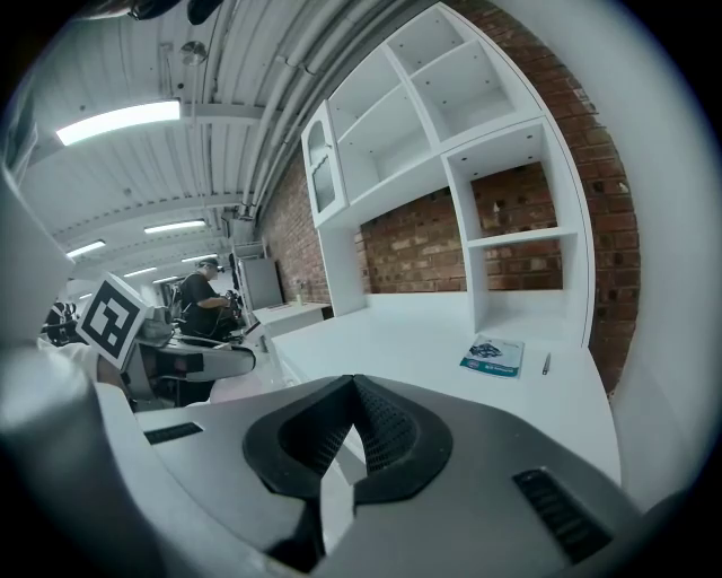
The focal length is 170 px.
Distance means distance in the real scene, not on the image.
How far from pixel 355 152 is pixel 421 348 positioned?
88.2cm

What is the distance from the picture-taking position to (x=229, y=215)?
2.991 metres

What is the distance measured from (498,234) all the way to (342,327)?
2.433ft

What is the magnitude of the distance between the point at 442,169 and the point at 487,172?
6.49 inches

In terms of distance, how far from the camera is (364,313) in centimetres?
90.7

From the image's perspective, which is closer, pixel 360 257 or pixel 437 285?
pixel 437 285

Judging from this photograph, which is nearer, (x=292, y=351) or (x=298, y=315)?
(x=292, y=351)

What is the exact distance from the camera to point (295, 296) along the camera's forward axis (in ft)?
7.552

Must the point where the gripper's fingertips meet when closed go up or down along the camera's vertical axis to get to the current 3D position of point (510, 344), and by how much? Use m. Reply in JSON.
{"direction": "down", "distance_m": 0.075}

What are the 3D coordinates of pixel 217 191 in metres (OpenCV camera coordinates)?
(-2.567, -1.777, 2.294)

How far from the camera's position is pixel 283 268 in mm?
2451

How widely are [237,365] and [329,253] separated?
825 millimetres

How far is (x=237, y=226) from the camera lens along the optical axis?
330.6 centimetres

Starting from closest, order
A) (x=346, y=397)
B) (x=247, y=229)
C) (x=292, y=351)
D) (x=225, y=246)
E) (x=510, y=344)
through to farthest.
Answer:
(x=346, y=397), (x=510, y=344), (x=292, y=351), (x=247, y=229), (x=225, y=246)

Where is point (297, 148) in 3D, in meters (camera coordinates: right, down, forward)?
(-0.697, -1.592, 1.536)

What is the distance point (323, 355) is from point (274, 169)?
2.424m

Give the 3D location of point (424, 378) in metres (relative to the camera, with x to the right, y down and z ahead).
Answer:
(0.130, 0.177, 0.303)

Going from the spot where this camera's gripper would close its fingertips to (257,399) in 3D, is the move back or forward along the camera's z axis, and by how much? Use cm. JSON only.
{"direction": "back", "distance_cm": 3.8}

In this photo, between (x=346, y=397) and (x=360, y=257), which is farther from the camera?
(x=360, y=257)

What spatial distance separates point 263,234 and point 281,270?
117.6cm

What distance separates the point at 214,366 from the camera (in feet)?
0.447

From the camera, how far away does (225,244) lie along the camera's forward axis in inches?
155.45

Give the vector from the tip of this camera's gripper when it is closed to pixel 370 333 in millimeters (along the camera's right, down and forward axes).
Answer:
(48, 107, 498)

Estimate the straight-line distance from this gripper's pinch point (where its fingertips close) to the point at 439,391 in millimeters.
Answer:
248

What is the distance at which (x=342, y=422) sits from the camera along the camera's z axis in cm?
8.7

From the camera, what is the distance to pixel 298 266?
2.003 metres

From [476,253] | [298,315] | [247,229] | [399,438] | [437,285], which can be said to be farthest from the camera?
[247,229]
